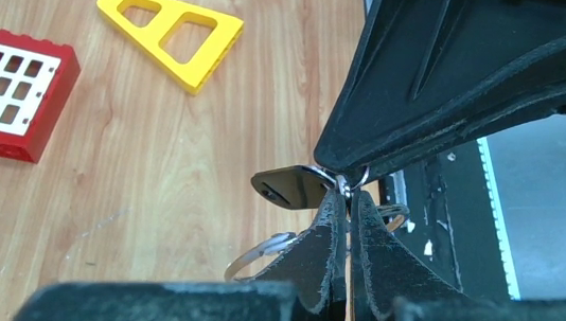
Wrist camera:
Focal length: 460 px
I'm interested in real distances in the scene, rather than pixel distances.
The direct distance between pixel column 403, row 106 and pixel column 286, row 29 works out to 38.8 centimetres.
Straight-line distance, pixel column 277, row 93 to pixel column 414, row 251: 20.6 centimetres.
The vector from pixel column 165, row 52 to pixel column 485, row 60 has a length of 38.1 centimetres.
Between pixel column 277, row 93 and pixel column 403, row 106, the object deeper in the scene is pixel column 277, row 93.
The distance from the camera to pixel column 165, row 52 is 46.2 centimetres.
